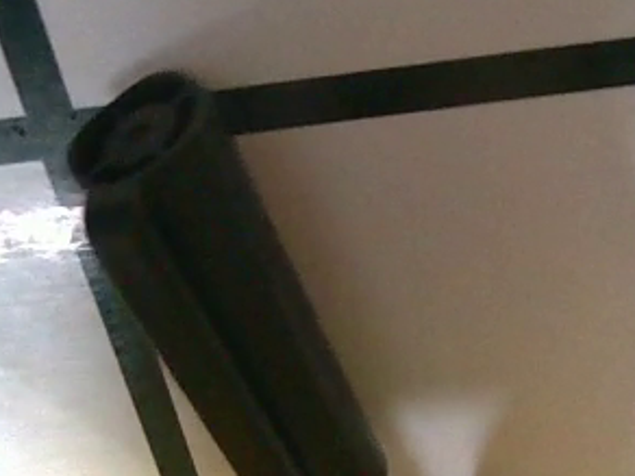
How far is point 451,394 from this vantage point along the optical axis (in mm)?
83

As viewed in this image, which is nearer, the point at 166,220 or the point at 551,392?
the point at 166,220

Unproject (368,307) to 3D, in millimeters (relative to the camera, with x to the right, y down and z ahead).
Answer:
(5, 6, 78)

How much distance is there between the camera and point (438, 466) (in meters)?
0.088

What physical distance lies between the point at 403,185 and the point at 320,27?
0.015 meters

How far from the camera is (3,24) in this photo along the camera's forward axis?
0.214 ft

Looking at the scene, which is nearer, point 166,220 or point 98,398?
point 166,220

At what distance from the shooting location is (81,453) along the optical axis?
89mm

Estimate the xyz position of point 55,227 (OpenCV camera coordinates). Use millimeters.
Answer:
(-22, -1, 75)

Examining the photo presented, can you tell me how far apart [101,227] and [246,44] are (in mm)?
18

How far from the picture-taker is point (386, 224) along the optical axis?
0.073m

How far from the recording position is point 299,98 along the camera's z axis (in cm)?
6.7

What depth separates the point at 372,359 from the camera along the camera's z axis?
8.1cm

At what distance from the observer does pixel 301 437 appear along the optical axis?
0.229 ft

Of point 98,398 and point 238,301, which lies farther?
point 98,398

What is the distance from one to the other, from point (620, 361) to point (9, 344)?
2.25 inches

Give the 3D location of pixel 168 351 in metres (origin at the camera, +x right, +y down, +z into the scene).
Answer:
(-0.011, 0.008, 0.065)

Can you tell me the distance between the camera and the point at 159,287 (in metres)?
0.061

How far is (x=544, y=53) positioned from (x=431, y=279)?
0.073ft
